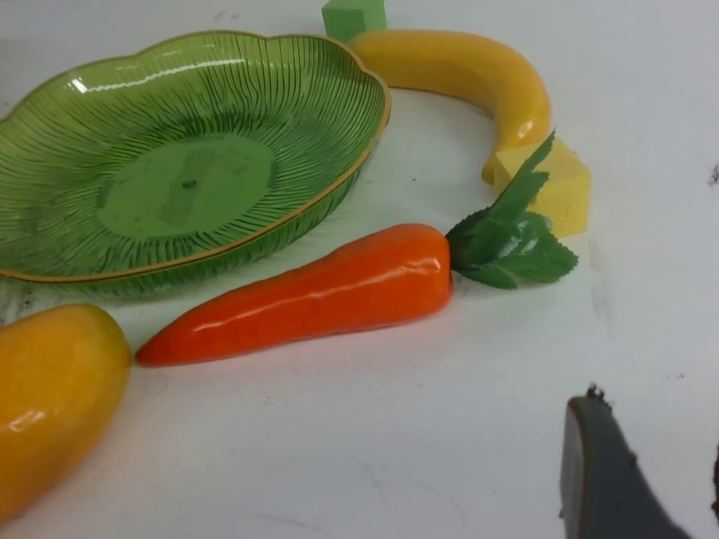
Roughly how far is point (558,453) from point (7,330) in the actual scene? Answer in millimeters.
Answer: Roughly 207 millimeters.
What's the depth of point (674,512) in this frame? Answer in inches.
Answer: Its depth is about 8.6 inches.
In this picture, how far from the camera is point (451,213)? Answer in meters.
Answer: About 0.356 meters.
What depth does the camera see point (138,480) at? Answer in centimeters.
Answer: It's about 26.4 centimeters away.
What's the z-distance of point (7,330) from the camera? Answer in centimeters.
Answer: It's roughly 26.0 centimeters from the lens.
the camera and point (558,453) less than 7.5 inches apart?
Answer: No
